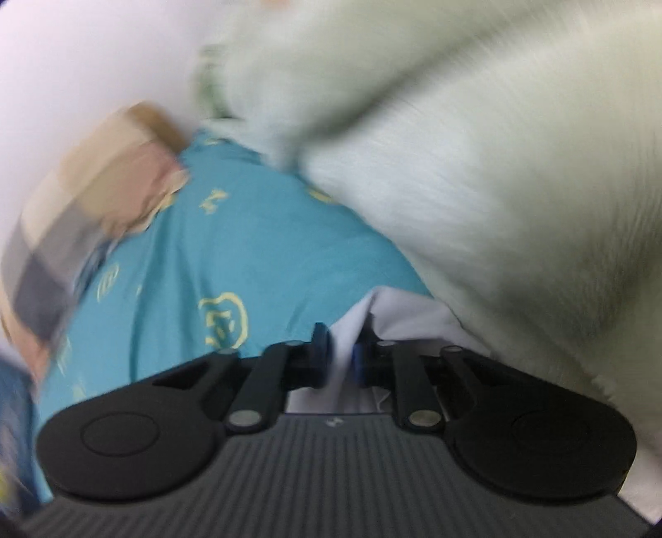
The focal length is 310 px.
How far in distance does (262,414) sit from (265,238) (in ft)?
0.842

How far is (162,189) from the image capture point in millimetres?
538

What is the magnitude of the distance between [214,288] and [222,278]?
0.014m

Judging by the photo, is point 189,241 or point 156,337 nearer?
point 156,337

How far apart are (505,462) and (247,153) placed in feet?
1.544

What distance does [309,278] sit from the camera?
0.244 meters

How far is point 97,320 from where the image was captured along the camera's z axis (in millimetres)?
390

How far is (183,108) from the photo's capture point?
797mm

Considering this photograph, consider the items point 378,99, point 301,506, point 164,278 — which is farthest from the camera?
point 164,278

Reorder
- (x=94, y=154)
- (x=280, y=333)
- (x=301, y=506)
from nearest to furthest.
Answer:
(x=301, y=506), (x=280, y=333), (x=94, y=154)

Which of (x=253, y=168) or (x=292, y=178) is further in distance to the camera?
(x=253, y=168)

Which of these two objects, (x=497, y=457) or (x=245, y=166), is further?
(x=245, y=166)

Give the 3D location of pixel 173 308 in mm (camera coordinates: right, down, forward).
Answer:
(-182, 54, 303)

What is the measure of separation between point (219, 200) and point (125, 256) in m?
0.252

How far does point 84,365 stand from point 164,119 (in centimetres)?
64.8

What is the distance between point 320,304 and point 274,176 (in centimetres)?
19.2

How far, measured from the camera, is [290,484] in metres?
0.040

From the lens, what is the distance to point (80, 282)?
1.562 ft

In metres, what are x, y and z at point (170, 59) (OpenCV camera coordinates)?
(-0.525, -0.622, 0.708)

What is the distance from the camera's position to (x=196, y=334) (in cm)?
26.4

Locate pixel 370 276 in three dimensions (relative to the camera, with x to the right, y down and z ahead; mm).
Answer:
(22, 12, 213)

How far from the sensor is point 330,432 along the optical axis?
0.053m

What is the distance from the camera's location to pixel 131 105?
65.2 centimetres
